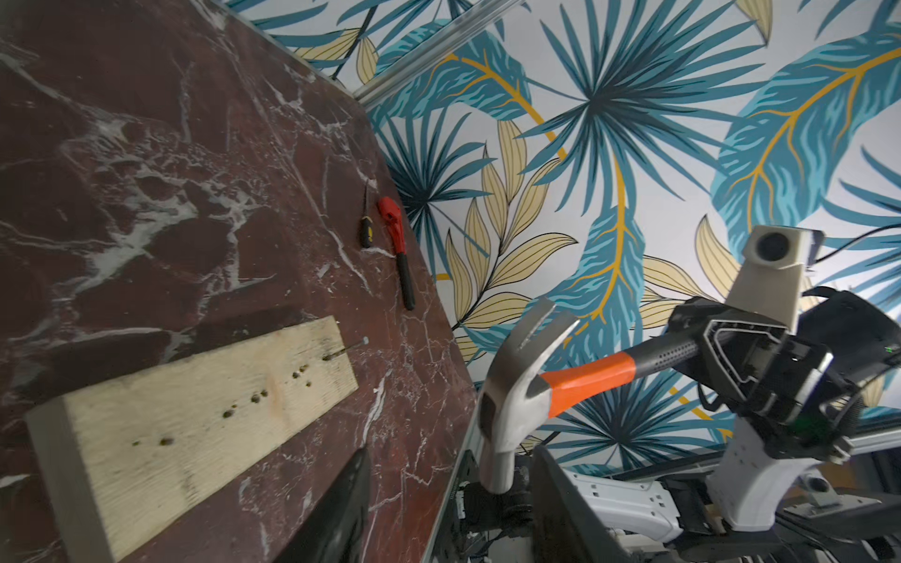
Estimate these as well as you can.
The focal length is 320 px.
Going 20 mm along the direction the fingers point: short of the wooden block at pixel (145, 440) still? Return a boolean.
Answer:
True
How far apart sideways are the gripper tips and the wooden block at pixel (145, 440), and in what direction in mm?
Answer:
left: 165
